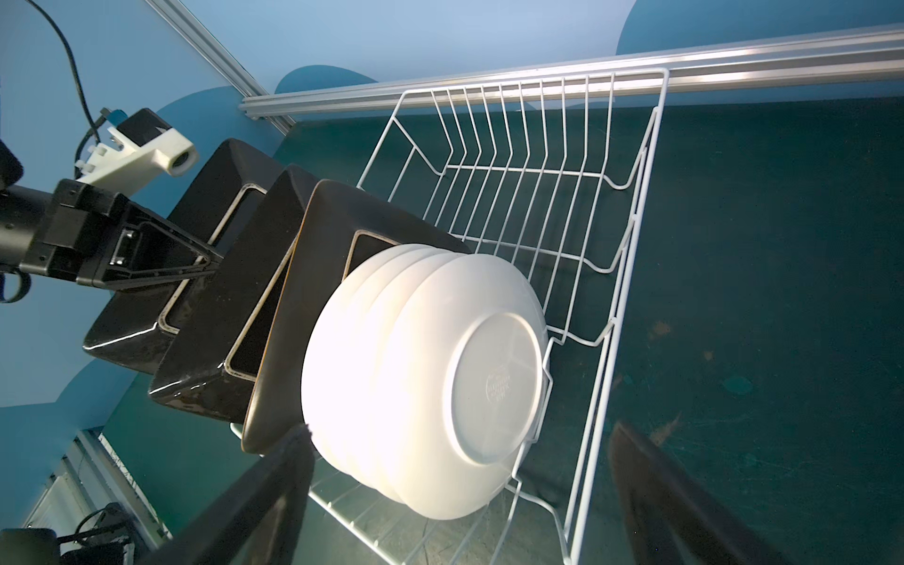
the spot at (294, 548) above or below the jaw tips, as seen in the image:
Below.
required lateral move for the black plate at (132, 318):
Left.
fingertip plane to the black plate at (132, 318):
193mm.
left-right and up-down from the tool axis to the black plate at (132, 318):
Left by 321mm, down by 98mm.
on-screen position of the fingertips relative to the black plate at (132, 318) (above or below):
Below.
